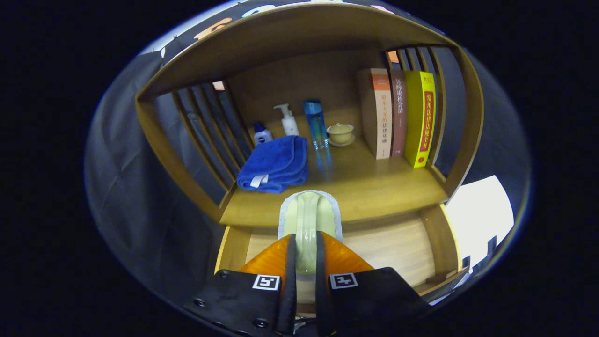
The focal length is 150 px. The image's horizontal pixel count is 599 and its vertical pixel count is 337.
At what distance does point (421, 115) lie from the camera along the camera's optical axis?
22.7 cm

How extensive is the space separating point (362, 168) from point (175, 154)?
43.5 cm

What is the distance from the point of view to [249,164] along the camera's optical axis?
1.280 ft

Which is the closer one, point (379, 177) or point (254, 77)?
point (379, 177)

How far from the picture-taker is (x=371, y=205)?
277 millimetres

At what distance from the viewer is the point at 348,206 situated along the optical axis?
29.0 cm

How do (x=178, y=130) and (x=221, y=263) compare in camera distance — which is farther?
(x=178, y=130)

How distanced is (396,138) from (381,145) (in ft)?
0.163

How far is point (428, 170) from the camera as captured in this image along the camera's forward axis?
298 millimetres

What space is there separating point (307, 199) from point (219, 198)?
305mm

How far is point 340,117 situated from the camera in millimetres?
478

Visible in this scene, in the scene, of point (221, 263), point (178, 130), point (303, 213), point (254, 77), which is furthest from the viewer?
point (254, 77)

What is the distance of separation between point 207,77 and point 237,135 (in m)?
0.254

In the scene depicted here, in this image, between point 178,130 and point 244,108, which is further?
point 244,108

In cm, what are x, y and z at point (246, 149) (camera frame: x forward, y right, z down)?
(51.1, -20.6, -10.3)

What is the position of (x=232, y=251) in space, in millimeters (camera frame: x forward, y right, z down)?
(310, -181, 221)

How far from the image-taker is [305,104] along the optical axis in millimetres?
399

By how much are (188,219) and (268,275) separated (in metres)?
0.828

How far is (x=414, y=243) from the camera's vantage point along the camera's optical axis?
0.275 meters

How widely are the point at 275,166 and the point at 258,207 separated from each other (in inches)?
4.65

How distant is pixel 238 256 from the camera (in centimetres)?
32.2

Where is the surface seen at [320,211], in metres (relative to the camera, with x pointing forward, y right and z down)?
(0.171, 0.019, 0.049)

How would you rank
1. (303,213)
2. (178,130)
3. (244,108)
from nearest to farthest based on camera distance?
(303,213), (178,130), (244,108)
